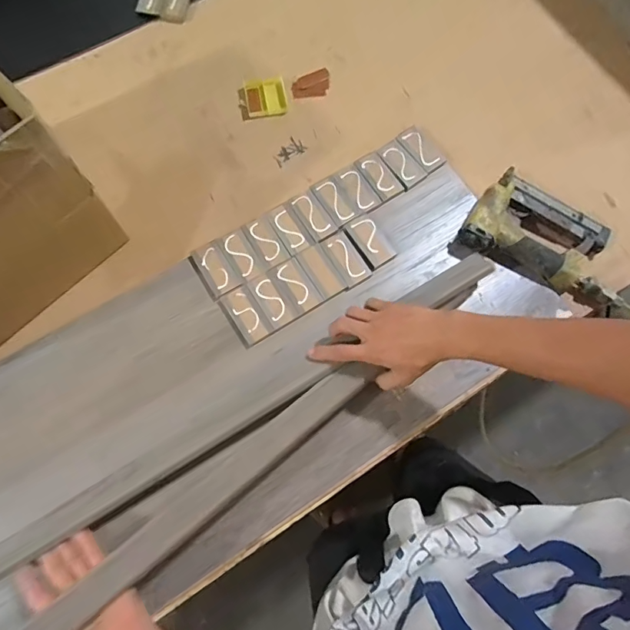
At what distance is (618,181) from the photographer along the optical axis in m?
0.715

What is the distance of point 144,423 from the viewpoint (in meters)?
0.568

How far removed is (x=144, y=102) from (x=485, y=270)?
1.963 ft

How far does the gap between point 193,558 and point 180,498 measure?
3.77 inches

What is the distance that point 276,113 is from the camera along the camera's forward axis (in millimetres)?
726

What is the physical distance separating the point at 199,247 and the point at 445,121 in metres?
0.471

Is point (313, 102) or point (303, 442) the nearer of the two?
point (303, 442)

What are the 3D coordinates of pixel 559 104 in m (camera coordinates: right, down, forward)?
(0.412, -0.355, 0.747)

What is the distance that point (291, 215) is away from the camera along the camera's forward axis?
25.85 inches

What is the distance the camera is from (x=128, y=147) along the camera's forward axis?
2.297 ft

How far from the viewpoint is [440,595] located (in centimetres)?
34.1

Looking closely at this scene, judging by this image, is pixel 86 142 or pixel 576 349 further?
pixel 86 142

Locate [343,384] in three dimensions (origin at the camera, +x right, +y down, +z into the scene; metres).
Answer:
(0.034, 0.085, 0.540)

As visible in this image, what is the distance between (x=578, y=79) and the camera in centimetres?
75.0

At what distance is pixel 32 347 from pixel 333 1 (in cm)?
75.8

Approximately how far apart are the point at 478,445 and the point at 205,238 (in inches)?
48.54

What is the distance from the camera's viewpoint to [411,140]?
27.60 inches

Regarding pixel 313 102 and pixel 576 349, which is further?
pixel 313 102

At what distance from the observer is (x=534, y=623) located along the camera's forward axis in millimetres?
276

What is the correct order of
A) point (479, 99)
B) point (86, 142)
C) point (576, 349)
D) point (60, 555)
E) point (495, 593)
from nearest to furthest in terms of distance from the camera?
point (495, 593)
point (576, 349)
point (60, 555)
point (86, 142)
point (479, 99)

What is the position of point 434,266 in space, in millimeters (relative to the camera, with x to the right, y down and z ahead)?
(176, -72, 653)

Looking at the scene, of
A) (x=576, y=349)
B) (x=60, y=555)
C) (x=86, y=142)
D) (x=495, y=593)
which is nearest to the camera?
(x=495, y=593)

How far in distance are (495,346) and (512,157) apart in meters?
0.459
